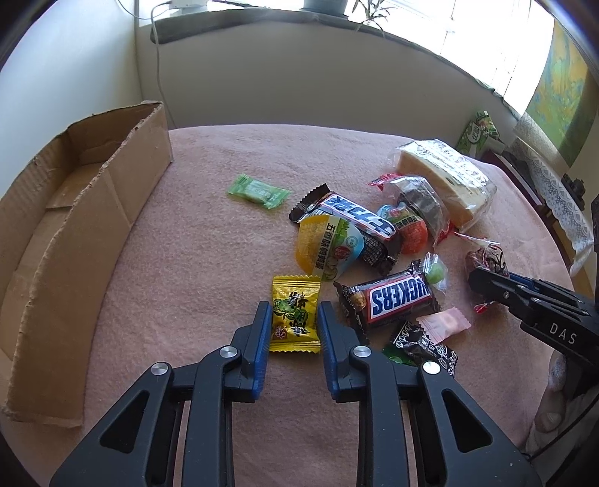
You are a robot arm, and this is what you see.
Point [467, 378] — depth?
10.6 centimetres, roughly.

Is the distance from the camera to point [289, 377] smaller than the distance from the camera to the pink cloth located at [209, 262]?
yes

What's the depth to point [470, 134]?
It's about 66.3 centimetres away.

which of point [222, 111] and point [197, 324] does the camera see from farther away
My answer is point [222, 111].

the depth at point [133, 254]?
That's 13.4 centimetres.

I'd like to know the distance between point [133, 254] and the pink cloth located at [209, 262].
Roughly 6.0 centimetres.

